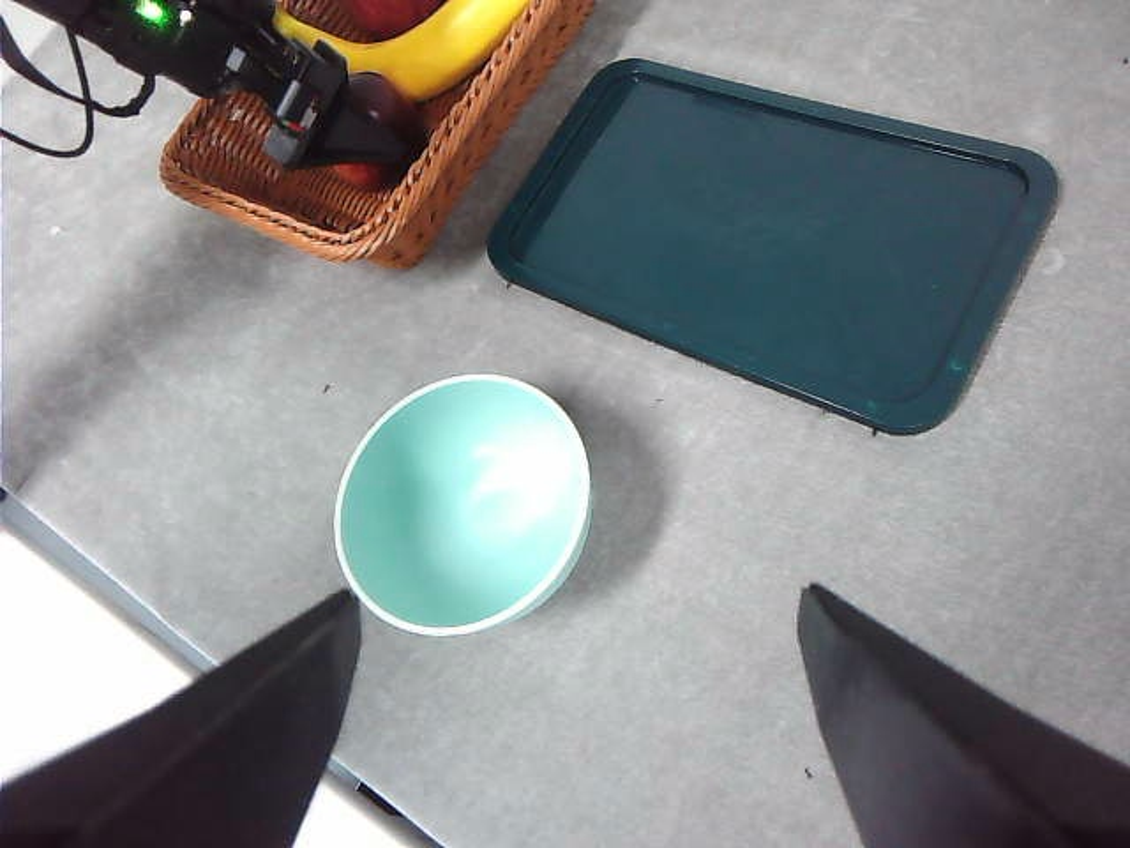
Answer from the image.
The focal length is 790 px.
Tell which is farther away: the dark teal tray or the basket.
The basket.
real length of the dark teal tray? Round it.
About 10 inches.
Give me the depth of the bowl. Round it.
About 16 inches.
